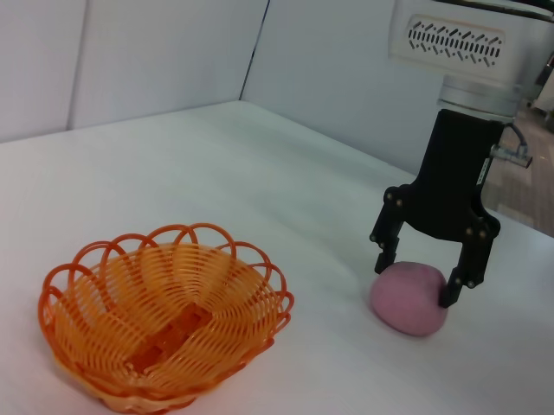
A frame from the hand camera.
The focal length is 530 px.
The camera is separated from pixel (x=155, y=60) by 65.5 cm.
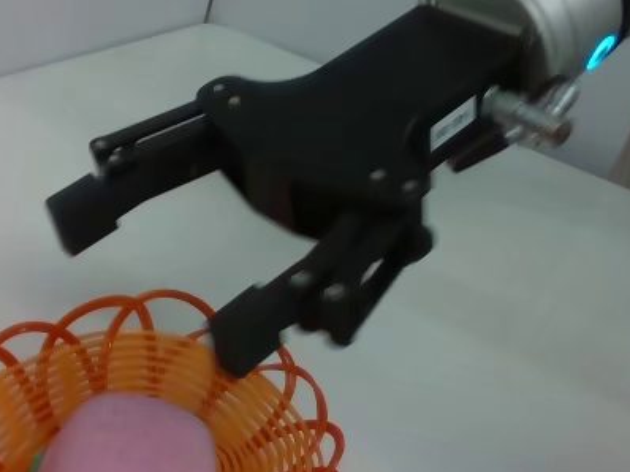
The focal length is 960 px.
The camera is separated from pixel (x=426, y=60) by 29.6 cm.
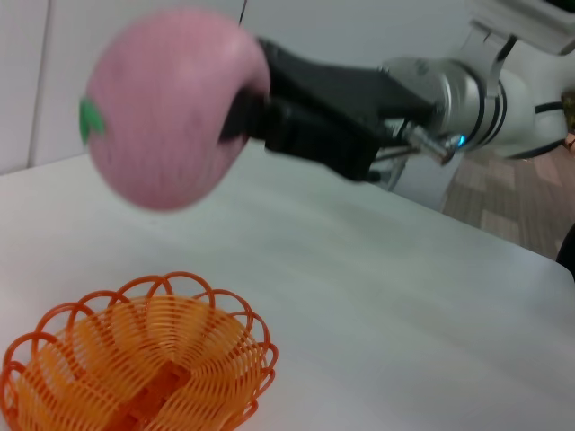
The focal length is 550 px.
The camera is separated from pixel (x=210, y=393) by 33.3 cm.
